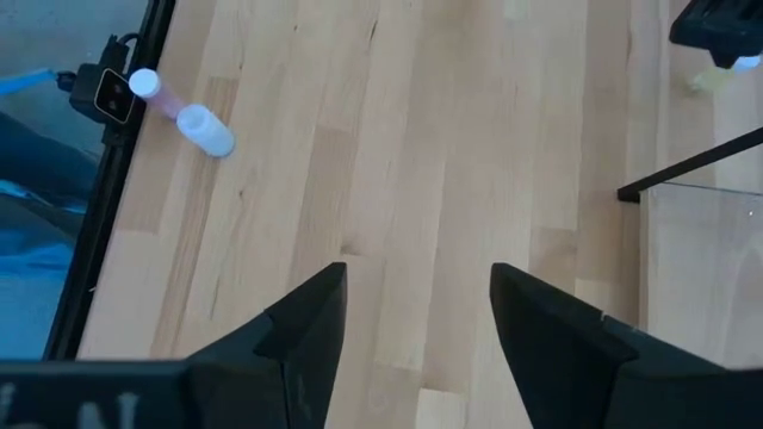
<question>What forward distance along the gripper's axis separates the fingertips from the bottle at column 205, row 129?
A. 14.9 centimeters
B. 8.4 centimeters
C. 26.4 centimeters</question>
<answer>C</answer>
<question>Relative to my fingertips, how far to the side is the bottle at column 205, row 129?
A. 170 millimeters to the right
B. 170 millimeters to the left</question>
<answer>B</answer>
